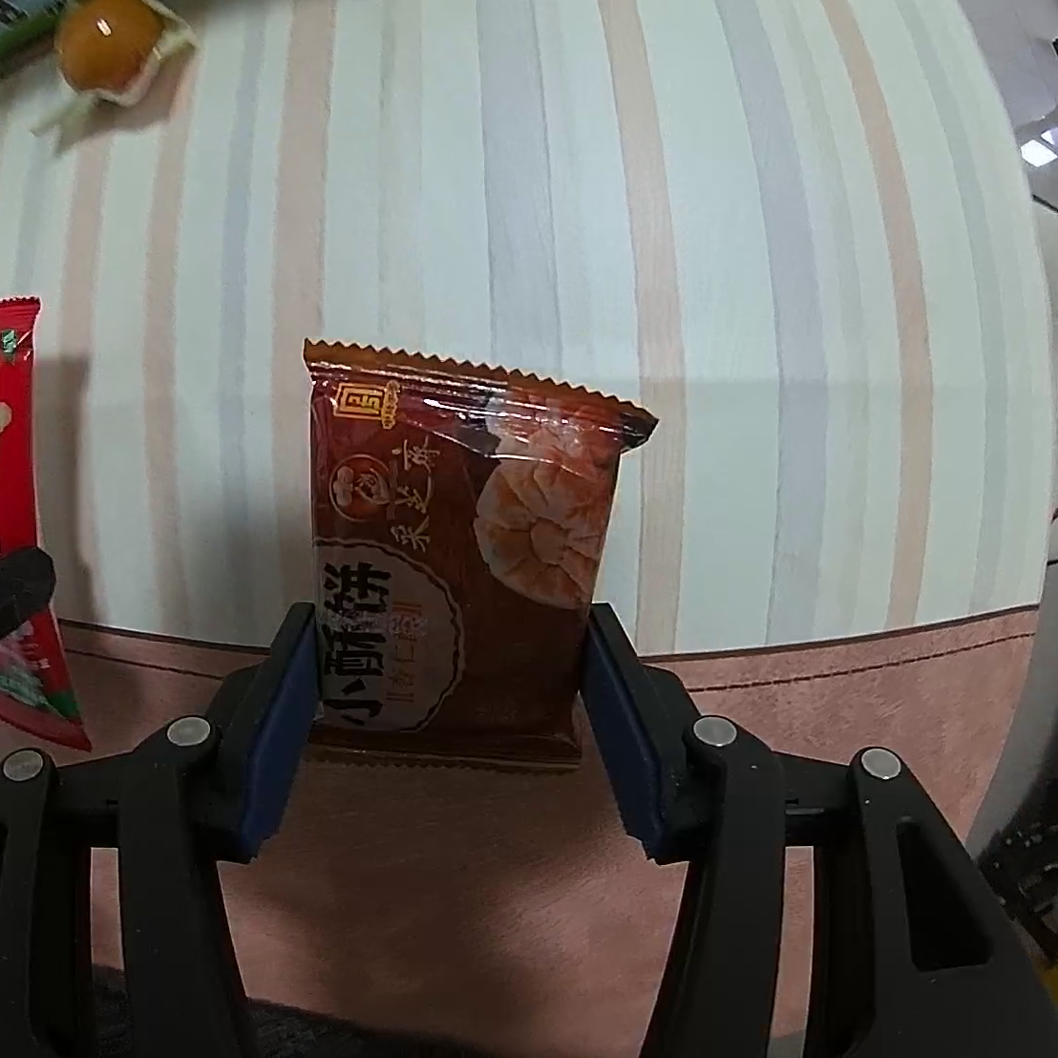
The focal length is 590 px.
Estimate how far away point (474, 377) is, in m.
0.105
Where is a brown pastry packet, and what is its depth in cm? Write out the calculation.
Location: (464, 543)
Endpoints: (313, 548), (599, 568)
Apparent size = sqrt((599 - 313)^2 + (568 - 548)^2) = 287 px
Physical size: about 5.6 cm
Distance from the camera = focal length * physical size / apparent size = 590 * 5.6 / 287 = 11.5 cm
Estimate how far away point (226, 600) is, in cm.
17.6
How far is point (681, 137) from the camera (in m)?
0.150
